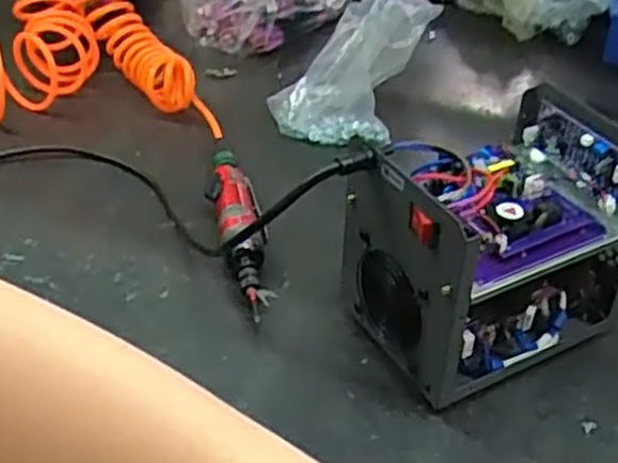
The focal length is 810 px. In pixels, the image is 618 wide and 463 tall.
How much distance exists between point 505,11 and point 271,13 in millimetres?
360

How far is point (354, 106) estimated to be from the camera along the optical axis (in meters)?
1.051

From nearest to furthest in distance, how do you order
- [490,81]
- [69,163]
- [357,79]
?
1. [69,163]
2. [357,79]
3. [490,81]

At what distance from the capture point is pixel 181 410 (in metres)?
0.283

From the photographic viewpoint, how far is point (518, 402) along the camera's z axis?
680 millimetres

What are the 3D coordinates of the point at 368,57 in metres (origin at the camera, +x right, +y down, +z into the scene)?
(0.079, -0.230, 1.067)

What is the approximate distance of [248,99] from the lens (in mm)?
1135

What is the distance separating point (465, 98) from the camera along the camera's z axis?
116.1 cm

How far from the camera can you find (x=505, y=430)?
0.660m

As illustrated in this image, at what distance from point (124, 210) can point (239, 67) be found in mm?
361

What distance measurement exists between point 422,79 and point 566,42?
0.258 meters

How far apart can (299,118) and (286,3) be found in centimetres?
29.2

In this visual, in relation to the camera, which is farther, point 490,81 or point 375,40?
point 490,81

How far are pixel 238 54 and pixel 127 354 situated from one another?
950 millimetres

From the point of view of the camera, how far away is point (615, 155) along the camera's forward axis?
0.663m

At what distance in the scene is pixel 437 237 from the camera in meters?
0.586

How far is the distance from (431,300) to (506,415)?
0.436ft

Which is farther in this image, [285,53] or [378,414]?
[285,53]

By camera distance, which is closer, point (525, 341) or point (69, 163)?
point (525, 341)

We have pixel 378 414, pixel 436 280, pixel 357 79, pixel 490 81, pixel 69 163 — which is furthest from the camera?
pixel 490 81

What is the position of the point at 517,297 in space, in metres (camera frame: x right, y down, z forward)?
(0.167, 0.053, 0.647)

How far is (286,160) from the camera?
1.030 m

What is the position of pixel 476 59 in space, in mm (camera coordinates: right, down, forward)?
(256, -263, 1235)
